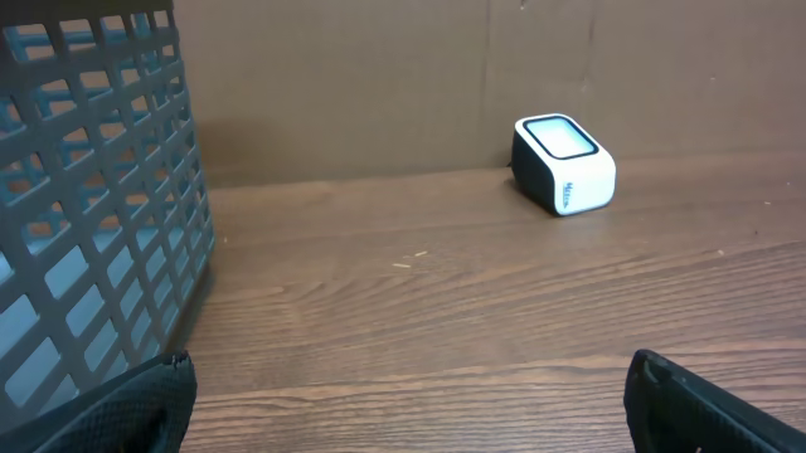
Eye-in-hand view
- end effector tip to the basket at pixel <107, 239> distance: 21.8 cm
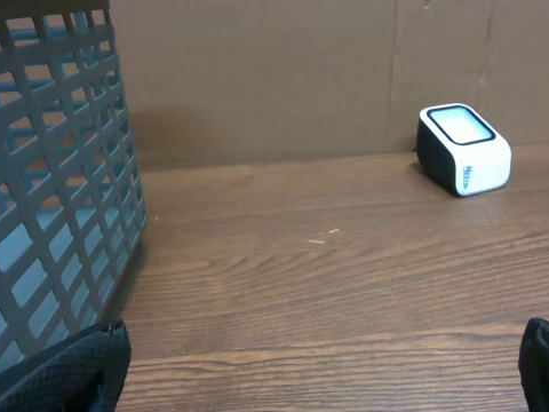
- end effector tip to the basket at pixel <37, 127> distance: 20.8 cm
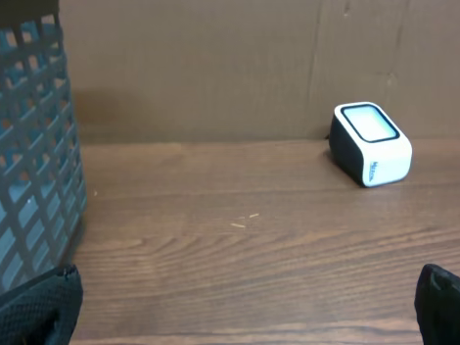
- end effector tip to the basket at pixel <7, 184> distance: 19.7 cm
